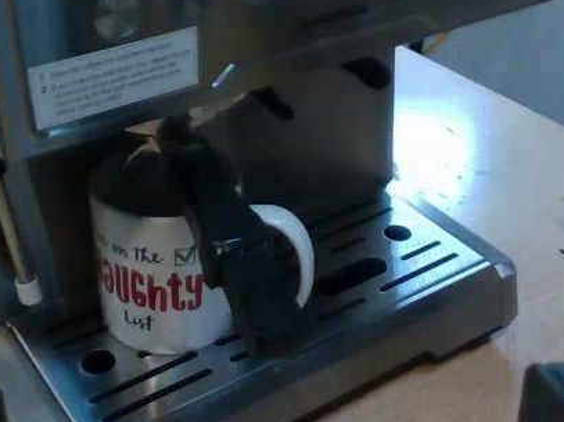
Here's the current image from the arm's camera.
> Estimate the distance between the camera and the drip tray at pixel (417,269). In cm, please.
53.3
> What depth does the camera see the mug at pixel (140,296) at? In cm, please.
43.5
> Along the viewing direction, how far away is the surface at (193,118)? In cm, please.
37.9
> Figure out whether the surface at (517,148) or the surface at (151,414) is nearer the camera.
surface at (151,414)
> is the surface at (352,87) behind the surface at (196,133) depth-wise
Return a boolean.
true
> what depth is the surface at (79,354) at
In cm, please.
45.6
